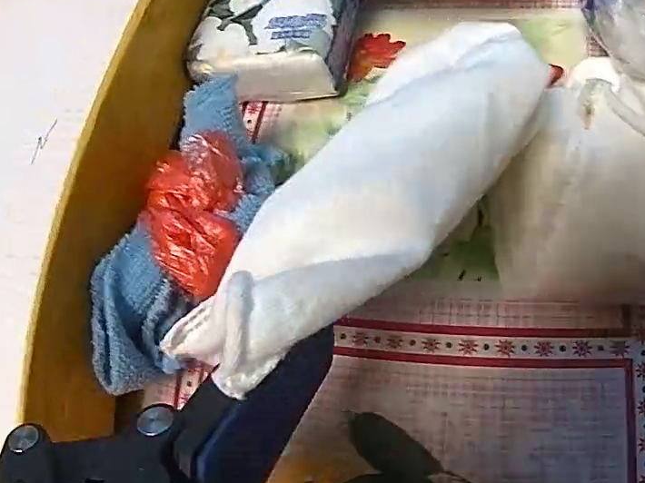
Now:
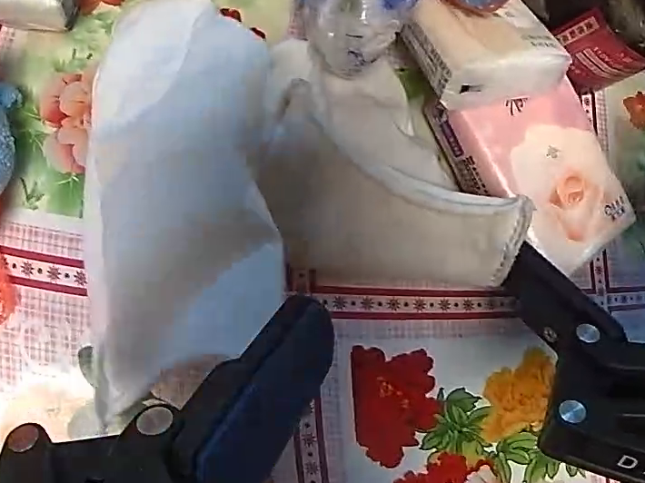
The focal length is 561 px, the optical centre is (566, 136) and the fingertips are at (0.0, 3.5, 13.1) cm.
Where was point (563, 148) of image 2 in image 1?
out of view
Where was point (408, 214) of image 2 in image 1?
out of view
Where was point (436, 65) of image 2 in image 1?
out of view
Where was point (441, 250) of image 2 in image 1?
out of view
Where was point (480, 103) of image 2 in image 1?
out of view
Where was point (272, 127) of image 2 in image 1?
[580, 129]
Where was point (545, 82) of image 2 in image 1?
out of view
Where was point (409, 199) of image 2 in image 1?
out of view
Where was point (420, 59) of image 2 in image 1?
out of view
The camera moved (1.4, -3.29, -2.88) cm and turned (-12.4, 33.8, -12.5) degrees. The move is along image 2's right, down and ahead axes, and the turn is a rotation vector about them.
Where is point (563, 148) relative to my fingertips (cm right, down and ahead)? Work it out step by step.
Match in image 1: out of view, so can't triangulate
Depth ≈ 20.5 cm
Right of the camera = (x - centre x) * depth / focal length = (563 - 566) * 20.5 / 561 = -0.1 cm
Down from the camera = (y - centre y) * depth / focal length = (148 - 136) * 20.5 / 561 = 0.4 cm
From the fingertips = (right, down, depth) - fingertips = (-0.1, 0.4, 20.5) - (0.0, 3.5, 13.1) = (-0.1, -3.1, 7.4) cm
Between the fingers? no
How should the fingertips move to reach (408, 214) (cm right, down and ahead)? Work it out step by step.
Match in image 1: out of view, so can't triangulate
Depth ≈ 16.1 cm
Right of the camera ≈ -4.7 cm
Down from the camera ≈ 2.3 cm
From the fingertips = (right, down, depth) - fingertips = (-4.7, 2.3, 16.1) - (0.0, 3.5, 13.1) = (-4.7, -1.2, 3.0) cm
Between the fingers? no
